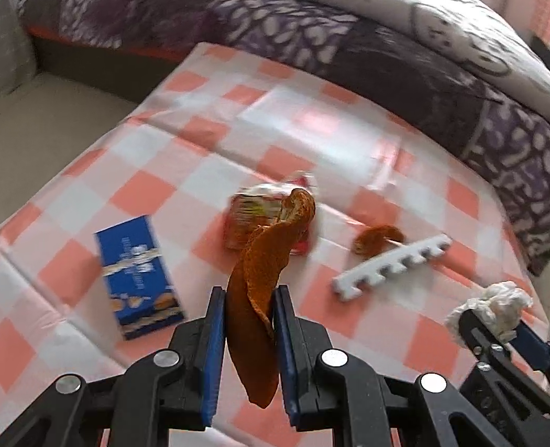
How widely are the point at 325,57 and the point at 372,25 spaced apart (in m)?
0.129

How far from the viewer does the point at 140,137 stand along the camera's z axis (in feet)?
1.240

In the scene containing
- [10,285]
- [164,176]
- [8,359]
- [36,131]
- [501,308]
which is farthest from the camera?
[36,131]

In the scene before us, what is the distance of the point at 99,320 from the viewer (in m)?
0.245

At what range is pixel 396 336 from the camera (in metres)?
0.275

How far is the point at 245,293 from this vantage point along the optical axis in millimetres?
107

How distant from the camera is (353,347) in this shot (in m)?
0.265

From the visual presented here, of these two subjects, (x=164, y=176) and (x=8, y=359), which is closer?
(x=8, y=359)

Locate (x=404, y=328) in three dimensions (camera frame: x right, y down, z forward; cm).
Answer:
(12.4, 10.0, 28.0)

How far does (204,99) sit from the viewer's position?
430 mm

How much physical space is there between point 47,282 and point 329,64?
51.0cm

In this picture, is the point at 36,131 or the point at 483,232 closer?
the point at 483,232

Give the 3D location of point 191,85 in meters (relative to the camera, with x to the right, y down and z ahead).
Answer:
(-0.130, -0.219, 0.466)

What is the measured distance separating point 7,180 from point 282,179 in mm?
785

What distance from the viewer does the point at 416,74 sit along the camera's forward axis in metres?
0.446

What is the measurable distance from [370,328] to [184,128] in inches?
12.52

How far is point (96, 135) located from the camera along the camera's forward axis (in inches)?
30.48

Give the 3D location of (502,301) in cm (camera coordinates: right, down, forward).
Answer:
(15.0, 5.0, 16.9)

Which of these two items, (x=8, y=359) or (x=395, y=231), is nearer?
(x=8, y=359)

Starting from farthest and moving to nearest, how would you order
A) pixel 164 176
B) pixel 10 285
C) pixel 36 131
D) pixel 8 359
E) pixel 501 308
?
pixel 36 131 → pixel 164 176 → pixel 10 285 → pixel 8 359 → pixel 501 308

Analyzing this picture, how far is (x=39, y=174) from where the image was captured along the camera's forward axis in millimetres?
678

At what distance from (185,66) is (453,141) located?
47.7cm

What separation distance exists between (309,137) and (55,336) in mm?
366
